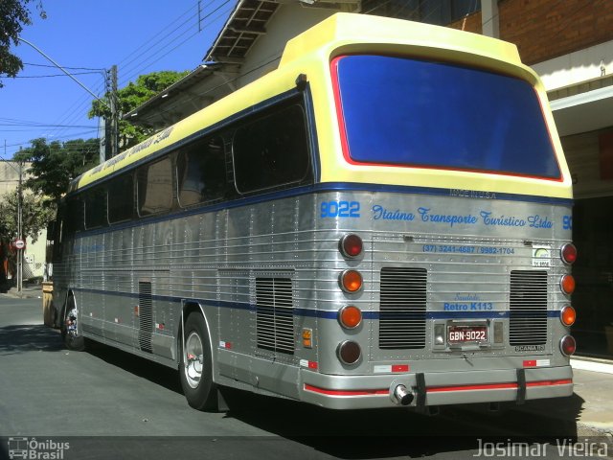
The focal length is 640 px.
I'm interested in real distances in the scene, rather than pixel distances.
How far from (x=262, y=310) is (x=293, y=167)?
4.60ft

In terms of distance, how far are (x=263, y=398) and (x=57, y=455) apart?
306 cm

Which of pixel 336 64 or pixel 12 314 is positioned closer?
pixel 336 64

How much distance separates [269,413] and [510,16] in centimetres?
763

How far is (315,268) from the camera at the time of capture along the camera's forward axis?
5234 millimetres

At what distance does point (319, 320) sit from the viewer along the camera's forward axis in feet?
16.9

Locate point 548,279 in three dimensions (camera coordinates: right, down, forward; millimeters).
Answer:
(2253, 459, 5980)

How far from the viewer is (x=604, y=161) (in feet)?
33.6

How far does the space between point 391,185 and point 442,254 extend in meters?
0.77

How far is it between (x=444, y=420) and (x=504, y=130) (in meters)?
3.28

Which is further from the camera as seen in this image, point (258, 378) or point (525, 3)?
point (525, 3)

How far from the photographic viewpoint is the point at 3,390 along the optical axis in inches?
335

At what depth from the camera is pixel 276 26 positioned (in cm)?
1731

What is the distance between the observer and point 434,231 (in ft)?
18.0

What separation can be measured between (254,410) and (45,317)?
10289 millimetres

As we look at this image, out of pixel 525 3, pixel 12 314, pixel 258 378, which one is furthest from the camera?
pixel 12 314

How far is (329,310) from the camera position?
5.10 meters

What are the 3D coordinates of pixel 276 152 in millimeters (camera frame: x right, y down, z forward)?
(-278, -709, 5906)

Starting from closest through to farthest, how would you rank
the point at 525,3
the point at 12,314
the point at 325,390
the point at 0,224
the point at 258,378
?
the point at 325,390 < the point at 258,378 < the point at 525,3 < the point at 12,314 < the point at 0,224

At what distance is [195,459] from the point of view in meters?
5.52

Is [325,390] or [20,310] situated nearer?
[325,390]

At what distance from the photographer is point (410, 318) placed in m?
5.36

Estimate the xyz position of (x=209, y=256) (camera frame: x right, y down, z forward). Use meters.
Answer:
(-1.08, 0.29, 7.11)
